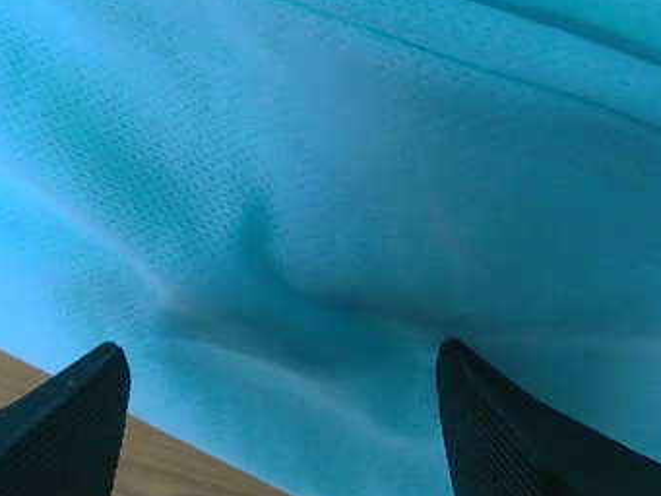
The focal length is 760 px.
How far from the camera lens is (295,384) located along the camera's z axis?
0.519 ft

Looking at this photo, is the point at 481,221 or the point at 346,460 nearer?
the point at 481,221

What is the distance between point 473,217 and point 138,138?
6.4 centimetres

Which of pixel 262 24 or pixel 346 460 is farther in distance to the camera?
pixel 346 460

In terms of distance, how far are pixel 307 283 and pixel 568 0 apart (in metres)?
0.068

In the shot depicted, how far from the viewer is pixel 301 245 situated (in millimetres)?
143

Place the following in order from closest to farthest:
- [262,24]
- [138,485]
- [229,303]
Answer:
1. [262,24]
2. [229,303]
3. [138,485]

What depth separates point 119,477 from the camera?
21.6 centimetres

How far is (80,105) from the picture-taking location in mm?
143

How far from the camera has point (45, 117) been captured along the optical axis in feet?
0.477

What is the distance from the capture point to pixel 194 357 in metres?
0.162

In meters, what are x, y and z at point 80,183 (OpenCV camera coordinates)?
(-0.049, -0.013, 0.148)

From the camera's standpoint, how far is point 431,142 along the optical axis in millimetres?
127

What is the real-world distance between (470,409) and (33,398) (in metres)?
0.068

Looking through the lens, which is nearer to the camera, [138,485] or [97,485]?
[97,485]

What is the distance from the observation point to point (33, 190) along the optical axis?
0.510 ft

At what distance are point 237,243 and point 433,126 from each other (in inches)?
1.75

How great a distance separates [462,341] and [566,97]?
0.050m

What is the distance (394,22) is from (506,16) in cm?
1.7

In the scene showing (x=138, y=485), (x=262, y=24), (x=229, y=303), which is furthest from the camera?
(x=138, y=485)

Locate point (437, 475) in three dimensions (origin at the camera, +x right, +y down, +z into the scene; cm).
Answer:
(2.2, 4.8, 15.9)

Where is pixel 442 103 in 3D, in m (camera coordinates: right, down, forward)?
(0.018, -0.023, 0.123)

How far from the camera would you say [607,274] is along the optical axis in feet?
0.417
